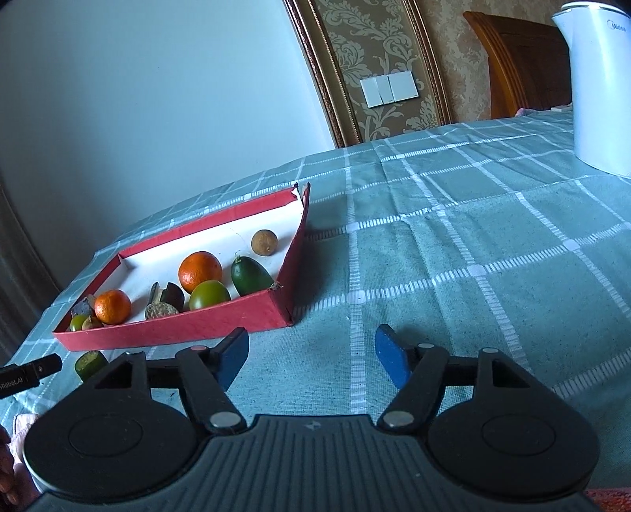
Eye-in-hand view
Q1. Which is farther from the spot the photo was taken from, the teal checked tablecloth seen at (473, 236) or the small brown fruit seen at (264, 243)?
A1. small brown fruit

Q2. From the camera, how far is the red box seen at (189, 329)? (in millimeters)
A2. 209

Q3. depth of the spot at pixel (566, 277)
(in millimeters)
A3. 146

